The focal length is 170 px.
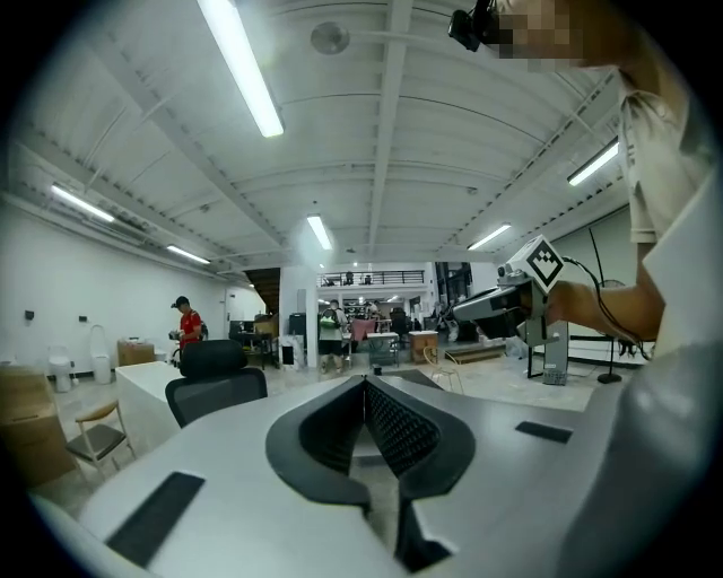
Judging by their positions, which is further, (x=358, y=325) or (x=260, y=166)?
(x=358, y=325)

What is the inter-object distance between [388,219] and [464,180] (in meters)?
1.449

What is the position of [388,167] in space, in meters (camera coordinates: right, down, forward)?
(0.321, -1.486, 1.772)

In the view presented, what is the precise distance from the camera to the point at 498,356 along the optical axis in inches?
140.93

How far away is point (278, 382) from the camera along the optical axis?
290.3 centimetres

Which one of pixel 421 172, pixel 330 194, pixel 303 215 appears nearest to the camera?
pixel 421 172

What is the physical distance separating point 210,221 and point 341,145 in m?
2.774

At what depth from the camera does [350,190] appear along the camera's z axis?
7.121 feet

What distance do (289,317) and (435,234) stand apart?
425.2 cm

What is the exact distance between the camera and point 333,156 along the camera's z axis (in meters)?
1.580

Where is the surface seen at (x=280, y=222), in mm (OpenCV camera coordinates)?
(-1492, -1272, 2876)

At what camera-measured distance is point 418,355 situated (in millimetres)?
3909

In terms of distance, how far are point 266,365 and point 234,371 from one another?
3972 millimetres

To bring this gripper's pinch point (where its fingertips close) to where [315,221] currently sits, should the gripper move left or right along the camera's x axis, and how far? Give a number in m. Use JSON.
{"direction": "left", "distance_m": 0.672}

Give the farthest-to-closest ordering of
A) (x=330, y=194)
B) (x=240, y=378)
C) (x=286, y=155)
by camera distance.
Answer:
(x=330, y=194) → (x=286, y=155) → (x=240, y=378)

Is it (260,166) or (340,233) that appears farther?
(340,233)

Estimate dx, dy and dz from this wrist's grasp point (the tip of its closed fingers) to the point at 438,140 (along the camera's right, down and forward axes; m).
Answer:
(0.792, -1.612, 1.219)

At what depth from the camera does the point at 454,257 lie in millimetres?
4356

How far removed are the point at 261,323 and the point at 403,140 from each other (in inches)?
190.31

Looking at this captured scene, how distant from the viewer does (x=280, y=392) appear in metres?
2.481

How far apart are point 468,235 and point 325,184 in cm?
321.1

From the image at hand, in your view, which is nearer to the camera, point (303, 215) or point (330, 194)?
point (330, 194)

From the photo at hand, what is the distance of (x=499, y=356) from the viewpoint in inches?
139.86

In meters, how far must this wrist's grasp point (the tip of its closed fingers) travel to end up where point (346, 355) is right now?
4.183

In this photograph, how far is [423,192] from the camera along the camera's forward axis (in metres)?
2.202

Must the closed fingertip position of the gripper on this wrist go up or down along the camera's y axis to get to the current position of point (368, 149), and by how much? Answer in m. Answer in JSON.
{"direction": "up", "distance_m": 1.562}

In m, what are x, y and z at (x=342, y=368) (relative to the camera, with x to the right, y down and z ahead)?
(-0.416, 1.762, 3.676)
